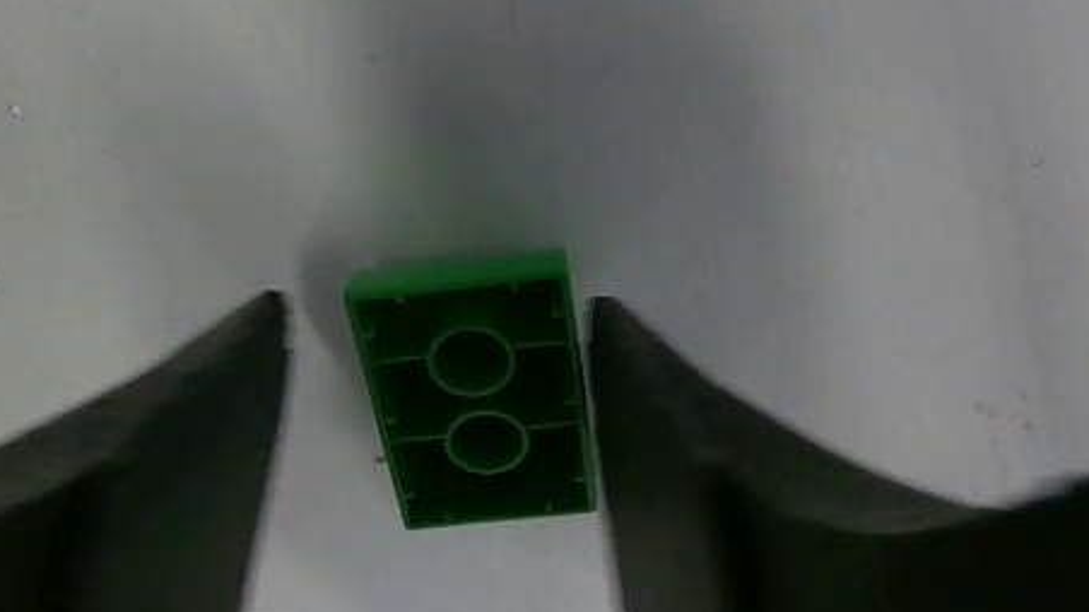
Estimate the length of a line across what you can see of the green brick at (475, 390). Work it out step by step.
Physical size ≈ 3.1 cm
Opposite edges: (373, 402), (581, 378)
Size in the image = sqrt((581 - 373)^2 + (402 - 378)^2) = 209 px
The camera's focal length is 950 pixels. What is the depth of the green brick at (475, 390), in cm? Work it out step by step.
Depth = focal length * physical size / size in the image = 950 * 3.1 / 209 = 14.1 cm
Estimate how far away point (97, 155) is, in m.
0.146
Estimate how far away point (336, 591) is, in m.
0.194
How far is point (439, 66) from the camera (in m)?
0.138
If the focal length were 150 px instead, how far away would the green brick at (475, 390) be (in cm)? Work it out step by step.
Depth = focal length * physical size / size in the image = 150 * 3.1 / 209 = 2.2 cm
